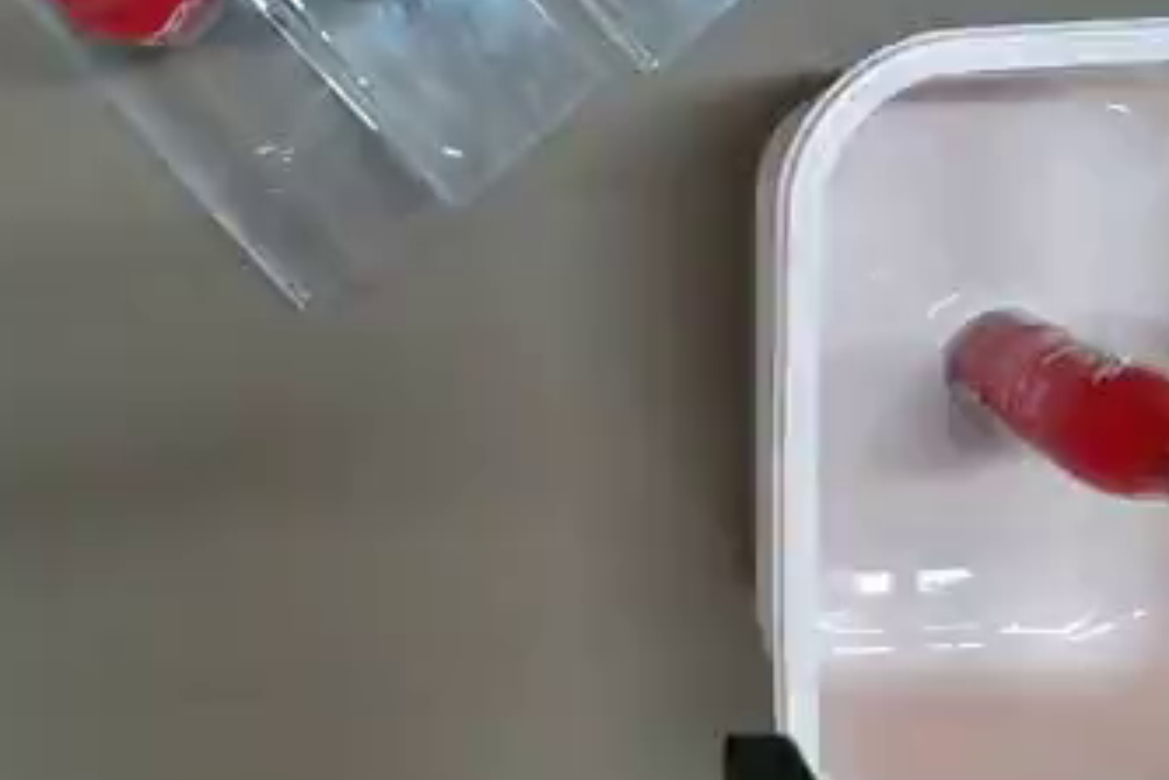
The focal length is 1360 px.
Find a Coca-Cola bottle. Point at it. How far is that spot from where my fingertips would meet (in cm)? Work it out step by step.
Where the fingertips would meet: pixel (336, 750), depth ≈ 15.6 cm
Coca-Cola bottle: pixel (1118, 424), depth ≈ 49.2 cm
Ahead = object depth − fingertip depth = 49.2 − 15.6 = 33.6 cm
Right of the fingertips ≈ 26.7 cm
Down from the fingertips ≈ 0.0 cm
Total distance = √(ahead² + right² + down²) = √(33.6² + 26.7² + 0.0²) = 42.9 cm
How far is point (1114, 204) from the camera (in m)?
0.601
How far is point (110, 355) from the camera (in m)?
0.617
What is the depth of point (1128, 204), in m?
0.601
